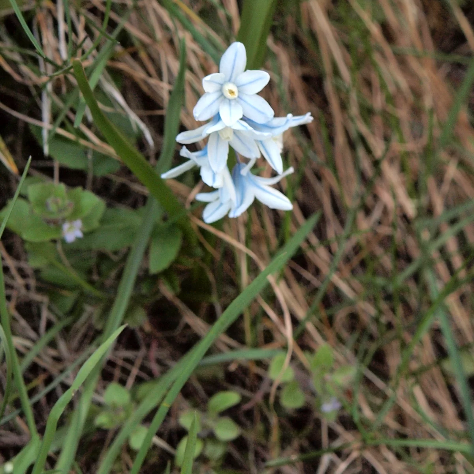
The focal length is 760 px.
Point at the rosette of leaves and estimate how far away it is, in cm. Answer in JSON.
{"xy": [211, 428], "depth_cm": 23.1}
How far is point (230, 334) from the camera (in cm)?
25.7
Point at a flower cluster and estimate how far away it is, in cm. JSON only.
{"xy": [236, 133], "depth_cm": 17.9}
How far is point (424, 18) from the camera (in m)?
0.31
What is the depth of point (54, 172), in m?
0.24
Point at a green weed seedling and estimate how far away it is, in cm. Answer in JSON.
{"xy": [319, 380], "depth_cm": 24.0}
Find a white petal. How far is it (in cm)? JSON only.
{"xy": [282, 123], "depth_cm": 17.8}
